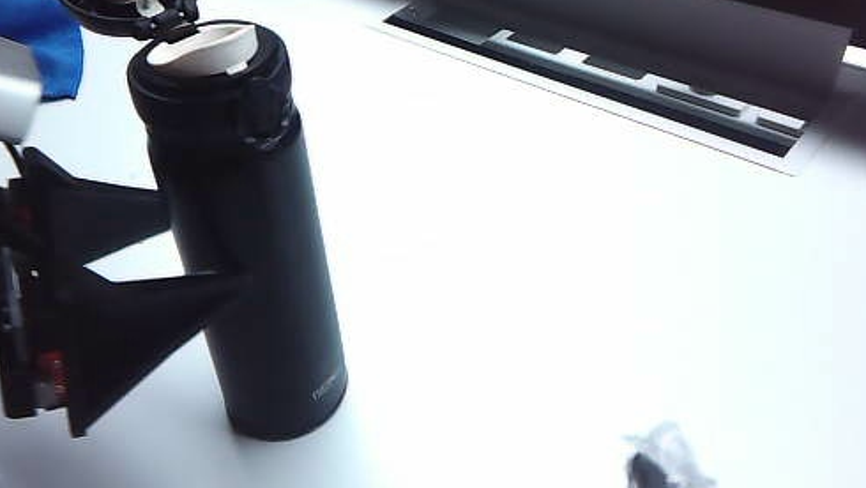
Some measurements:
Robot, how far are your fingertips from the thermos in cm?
24.0 cm
